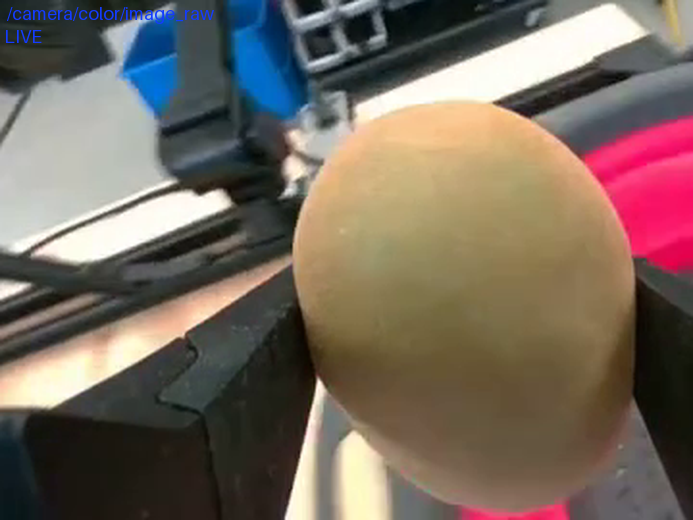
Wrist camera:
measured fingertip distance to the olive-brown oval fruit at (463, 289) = 4 cm.
